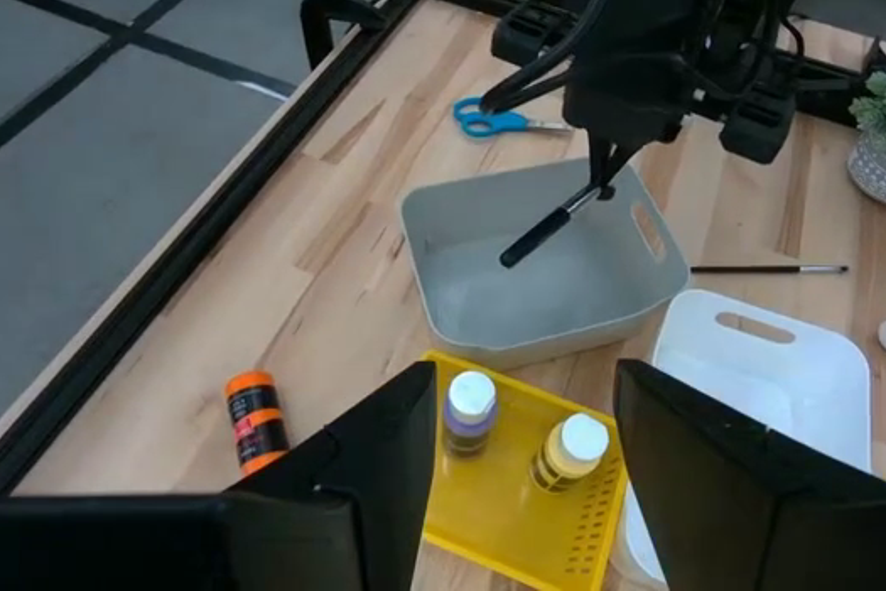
Am I closer to the small yellow basket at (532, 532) or to the yellow paint bottle at (576, 444)? The yellow paint bottle
fingers to the purple-capped bottle at (471, 394) how far 21.2 cm
